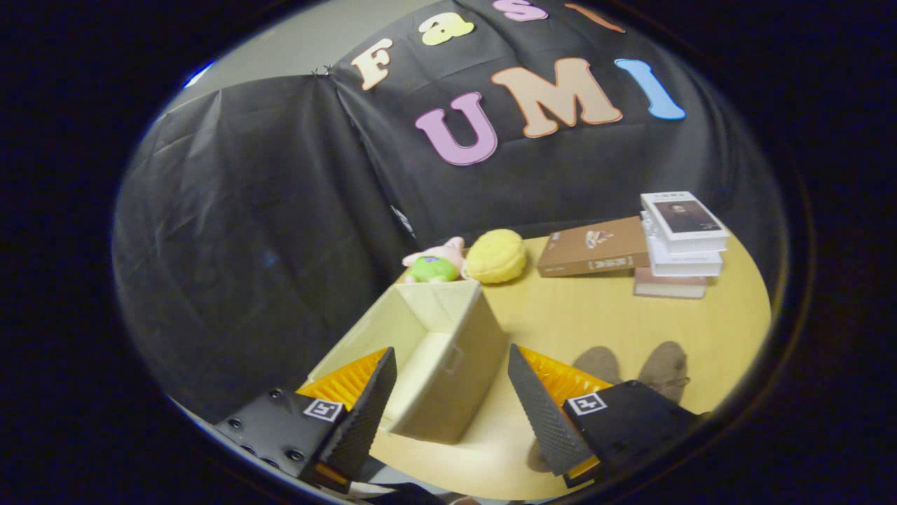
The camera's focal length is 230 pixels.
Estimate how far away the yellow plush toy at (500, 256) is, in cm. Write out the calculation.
Actual size ≈ 15.2 cm
Edge pixels: (467, 256), (525, 256)
Apparent size = 525 − 467 = 58 px
Distance from the camera = focal length × actual size ÷ apparent size = 230 × 15.2 ÷ 58 = 60.3 cm
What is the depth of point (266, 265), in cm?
61.9
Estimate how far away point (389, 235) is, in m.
1.069
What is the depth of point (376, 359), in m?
0.120
